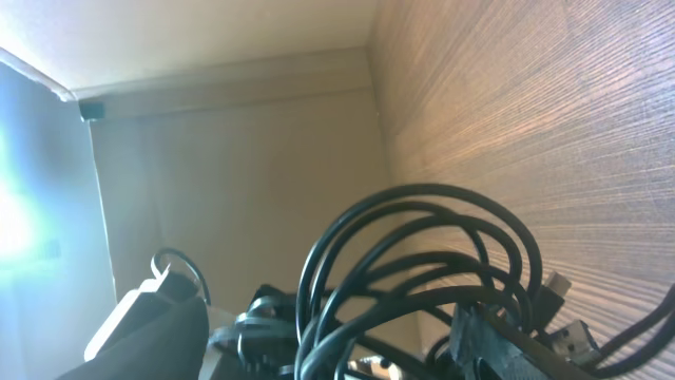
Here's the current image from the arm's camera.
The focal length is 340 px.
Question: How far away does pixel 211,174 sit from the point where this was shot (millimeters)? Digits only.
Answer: 860

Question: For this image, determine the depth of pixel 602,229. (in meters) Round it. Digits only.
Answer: 0.26

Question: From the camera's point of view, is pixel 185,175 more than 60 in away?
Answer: No

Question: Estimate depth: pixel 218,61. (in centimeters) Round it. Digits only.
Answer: 84

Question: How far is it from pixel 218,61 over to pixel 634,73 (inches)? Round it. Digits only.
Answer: 32

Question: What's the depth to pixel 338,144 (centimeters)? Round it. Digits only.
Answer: 87

